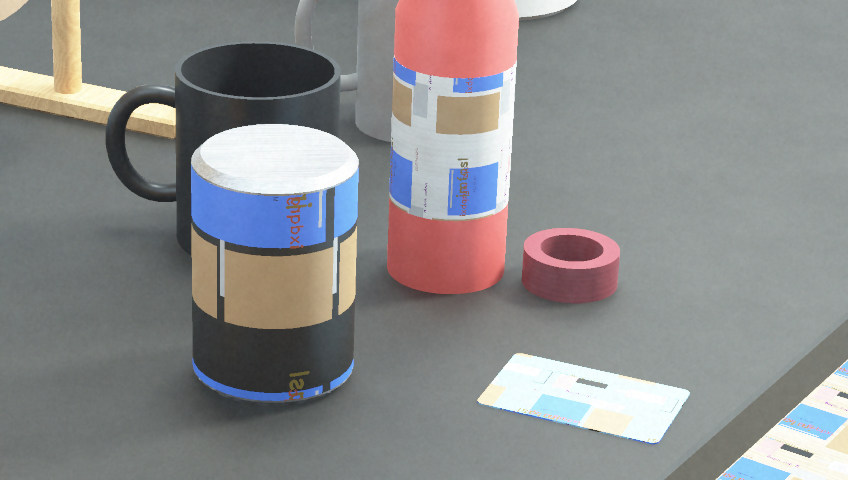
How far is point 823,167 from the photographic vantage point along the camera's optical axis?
1.275 metres

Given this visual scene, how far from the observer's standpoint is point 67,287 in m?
1.098

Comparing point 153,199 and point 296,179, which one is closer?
point 296,179

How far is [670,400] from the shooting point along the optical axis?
1.014 metres

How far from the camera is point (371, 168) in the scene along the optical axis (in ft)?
4.097

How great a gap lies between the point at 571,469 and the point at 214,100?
271 millimetres

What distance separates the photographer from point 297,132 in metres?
1.003

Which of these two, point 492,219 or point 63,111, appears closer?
point 492,219

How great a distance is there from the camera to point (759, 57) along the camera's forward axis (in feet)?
4.721

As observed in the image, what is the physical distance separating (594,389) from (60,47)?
1.427 ft

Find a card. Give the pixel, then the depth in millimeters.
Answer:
(585, 398), 1013 millimeters

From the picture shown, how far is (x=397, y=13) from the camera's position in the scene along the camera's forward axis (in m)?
1.070

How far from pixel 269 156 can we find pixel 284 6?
0.534 metres

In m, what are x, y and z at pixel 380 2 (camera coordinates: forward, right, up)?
(1.254, -0.025, 0.134)

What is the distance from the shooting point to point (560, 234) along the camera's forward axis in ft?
3.712

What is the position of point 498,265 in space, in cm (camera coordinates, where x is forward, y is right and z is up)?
(111.8, 3.8, -1.3)

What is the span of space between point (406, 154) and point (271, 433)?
0.178m

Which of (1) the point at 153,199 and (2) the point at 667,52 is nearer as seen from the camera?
(1) the point at 153,199
